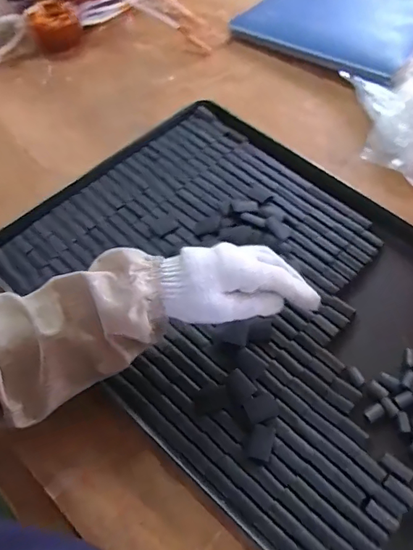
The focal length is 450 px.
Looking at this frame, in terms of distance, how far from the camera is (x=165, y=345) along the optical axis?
1.617 feet

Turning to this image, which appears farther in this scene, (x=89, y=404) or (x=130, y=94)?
(x=130, y=94)

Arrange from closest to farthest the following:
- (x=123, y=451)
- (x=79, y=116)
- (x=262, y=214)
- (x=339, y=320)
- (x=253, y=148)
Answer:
(x=123, y=451)
(x=339, y=320)
(x=262, y=214)
(x=253, y=148)
(x=79, y=116)

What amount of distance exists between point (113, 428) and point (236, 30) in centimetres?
70.0

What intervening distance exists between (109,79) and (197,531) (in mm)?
680

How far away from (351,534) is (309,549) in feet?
0.13

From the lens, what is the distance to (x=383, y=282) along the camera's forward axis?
20.21 inches

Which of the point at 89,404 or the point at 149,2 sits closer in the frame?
the point at 89,404

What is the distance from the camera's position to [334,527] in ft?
1.21

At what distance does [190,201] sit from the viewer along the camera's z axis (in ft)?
2.00

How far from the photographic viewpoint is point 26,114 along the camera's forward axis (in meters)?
0.77

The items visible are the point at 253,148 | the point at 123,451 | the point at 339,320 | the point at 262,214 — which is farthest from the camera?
the point at 253,148

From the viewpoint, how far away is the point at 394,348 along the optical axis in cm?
46.3

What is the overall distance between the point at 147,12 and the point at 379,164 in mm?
513

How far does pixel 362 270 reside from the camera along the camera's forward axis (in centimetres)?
52.7

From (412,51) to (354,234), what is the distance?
40.2 cm

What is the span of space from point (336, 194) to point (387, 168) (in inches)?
3.72

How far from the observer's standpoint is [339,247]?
54.7 cm

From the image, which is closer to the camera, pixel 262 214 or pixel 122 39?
pixel 262 214

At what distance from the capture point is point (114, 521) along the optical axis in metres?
0.42

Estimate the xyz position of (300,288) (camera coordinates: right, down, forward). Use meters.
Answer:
(0.089, 0.015, 0.411)

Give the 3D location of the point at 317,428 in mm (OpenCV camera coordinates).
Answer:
(111, 155, 422)

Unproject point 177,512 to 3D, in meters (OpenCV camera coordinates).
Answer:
(-0.026, 0.226, 0.407)
